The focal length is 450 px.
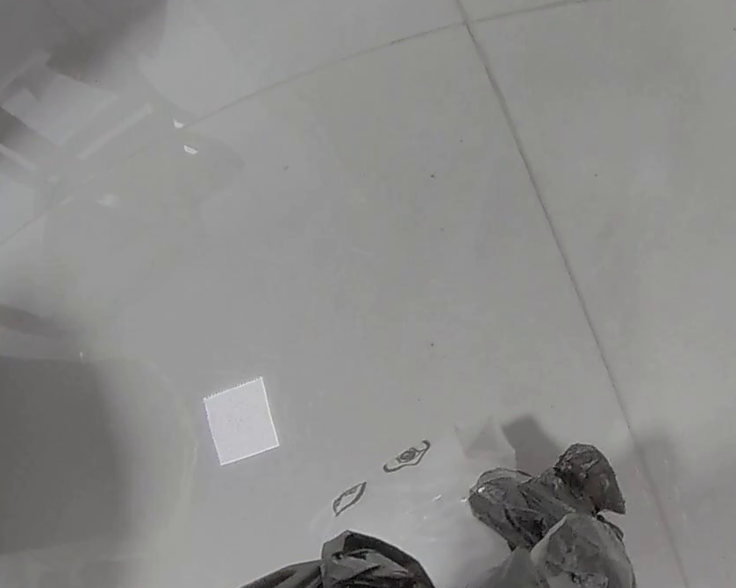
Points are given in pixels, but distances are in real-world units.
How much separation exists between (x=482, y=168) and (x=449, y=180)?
0.020m

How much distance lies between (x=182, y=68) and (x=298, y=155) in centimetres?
15.0

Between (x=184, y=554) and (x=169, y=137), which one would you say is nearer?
(x=184, y=554)

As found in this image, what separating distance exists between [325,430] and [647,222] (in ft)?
0.693

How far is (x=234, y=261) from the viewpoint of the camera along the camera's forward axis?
287 millimetres

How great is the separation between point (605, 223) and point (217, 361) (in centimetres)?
23.5

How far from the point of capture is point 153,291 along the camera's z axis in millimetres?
301

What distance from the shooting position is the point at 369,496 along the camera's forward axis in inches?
8.97

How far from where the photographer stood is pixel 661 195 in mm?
220

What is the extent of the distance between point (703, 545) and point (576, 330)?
0.447 ft

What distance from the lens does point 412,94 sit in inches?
11.14

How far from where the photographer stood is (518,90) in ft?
0.863

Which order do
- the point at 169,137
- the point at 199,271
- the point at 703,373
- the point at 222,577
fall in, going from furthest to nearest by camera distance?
the point at 169,137, the point at 199,271, the point at 222,577, the point at 703,373

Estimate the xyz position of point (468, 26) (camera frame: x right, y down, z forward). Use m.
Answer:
(0.057, -0.184, 0.288)

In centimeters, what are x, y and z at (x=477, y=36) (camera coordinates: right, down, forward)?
(6.2, -17.4, 28.3)

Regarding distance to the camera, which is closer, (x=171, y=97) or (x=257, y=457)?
(x=257, y=457)

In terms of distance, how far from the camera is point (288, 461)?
246 millimetres

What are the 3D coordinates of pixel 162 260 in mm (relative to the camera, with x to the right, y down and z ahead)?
(-134, -22, 305)

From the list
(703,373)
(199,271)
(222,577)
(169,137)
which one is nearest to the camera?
(703,373)

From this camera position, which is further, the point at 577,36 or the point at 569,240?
the point at 577,36

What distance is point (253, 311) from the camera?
274 millimetres

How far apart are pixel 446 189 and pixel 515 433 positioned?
14.0 cm

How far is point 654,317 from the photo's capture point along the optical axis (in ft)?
0.672
